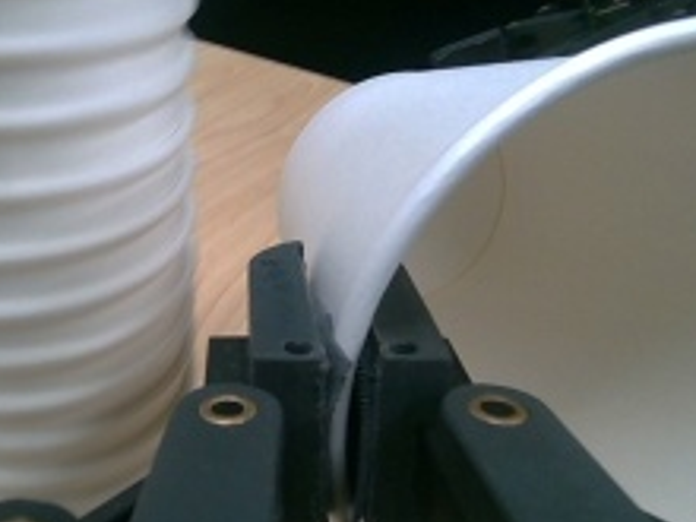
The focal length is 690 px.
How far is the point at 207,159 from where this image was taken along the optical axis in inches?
17.17

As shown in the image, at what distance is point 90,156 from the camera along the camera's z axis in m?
0.131

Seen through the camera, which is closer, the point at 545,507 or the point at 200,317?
the point at 545,507

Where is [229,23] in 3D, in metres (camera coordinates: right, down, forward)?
(-0.203, -0.404, 1.152)

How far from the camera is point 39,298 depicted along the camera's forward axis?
0.140 m

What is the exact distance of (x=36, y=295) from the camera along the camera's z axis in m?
0.140

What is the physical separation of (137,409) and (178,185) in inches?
2.40

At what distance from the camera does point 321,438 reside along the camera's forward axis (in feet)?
0.265

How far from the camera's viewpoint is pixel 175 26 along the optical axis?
14.2 centimetres

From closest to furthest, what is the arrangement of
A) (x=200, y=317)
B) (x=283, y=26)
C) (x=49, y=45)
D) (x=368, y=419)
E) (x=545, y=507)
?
(x=545, y=507) < (x=368, y=419) < (x=49, y=45) < (x=200, y=317) < (x=283, y=26)

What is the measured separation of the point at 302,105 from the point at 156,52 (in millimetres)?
398

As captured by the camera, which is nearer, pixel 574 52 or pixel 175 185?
pixel 175 185

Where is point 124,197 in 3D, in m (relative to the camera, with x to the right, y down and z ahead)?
(-0.048, -0.014, 0.143)

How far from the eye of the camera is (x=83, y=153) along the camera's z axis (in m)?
0.130

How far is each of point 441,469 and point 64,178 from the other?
0.306 feet

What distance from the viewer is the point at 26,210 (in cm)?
12.9

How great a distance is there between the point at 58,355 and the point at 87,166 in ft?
0.152

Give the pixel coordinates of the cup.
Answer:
[684, 248]
